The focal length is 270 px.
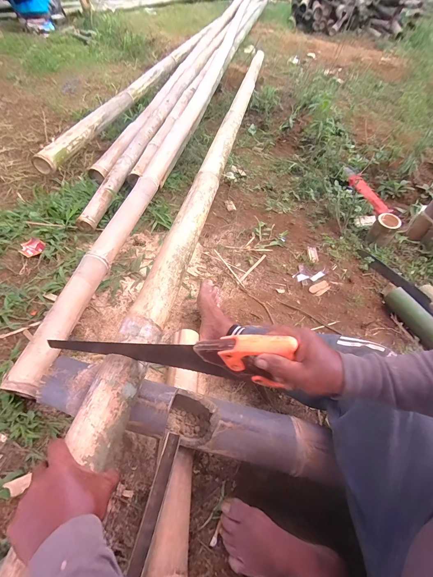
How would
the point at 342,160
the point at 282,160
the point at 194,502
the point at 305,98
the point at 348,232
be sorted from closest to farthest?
the point at 194,502
the point at 348,232
the point at 342,160
the point at 282,160
the point at 305,98

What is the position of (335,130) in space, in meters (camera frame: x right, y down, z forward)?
(0.651, -0.862, 1.501)

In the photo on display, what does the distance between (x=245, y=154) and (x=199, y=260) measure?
94.3 cm

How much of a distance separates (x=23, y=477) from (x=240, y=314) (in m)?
0.63

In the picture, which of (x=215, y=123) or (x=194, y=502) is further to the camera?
(x=215, y=123)

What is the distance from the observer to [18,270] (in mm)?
933

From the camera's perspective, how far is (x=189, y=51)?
2253mm

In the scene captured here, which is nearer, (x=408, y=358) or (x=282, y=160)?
(x=408, y=358)

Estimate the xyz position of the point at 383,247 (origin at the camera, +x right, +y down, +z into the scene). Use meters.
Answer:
(0.671, -0.165, 1.107)

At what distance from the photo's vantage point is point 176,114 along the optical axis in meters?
1.52

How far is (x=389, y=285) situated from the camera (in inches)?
38.71

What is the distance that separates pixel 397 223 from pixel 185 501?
1128 mm

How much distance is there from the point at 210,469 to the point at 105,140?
1867 millimetres

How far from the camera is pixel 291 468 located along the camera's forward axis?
50.1 cm

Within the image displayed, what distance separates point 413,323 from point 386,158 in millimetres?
959

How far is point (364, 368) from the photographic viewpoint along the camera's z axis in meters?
0.34

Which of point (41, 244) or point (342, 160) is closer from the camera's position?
point (41, 244)

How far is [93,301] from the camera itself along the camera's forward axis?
87.7cm

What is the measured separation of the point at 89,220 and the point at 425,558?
116.0cm

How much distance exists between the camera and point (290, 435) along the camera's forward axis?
513 mm

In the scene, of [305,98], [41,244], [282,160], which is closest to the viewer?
[41,244]

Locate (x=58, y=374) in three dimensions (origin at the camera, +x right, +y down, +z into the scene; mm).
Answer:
(-301, 164, 524)

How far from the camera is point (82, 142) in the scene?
132.7cm
